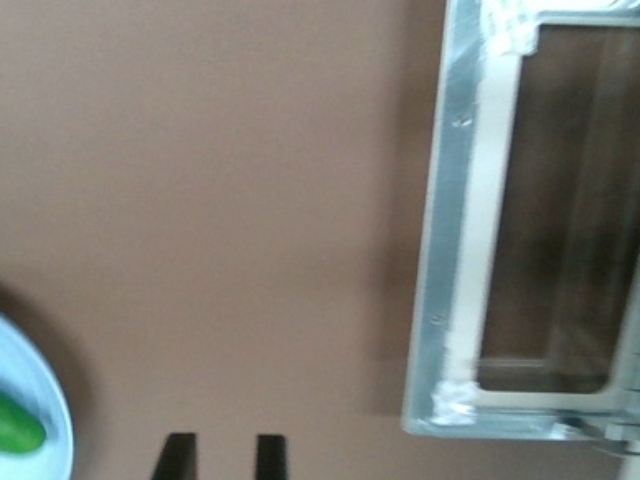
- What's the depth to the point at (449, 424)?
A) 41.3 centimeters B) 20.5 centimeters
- A) 41.3 centimeters
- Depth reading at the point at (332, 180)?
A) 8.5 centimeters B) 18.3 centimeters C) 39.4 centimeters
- C) 39.4 centimeters
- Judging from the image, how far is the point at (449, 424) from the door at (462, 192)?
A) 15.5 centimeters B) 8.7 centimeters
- A) 15.5 centimeters
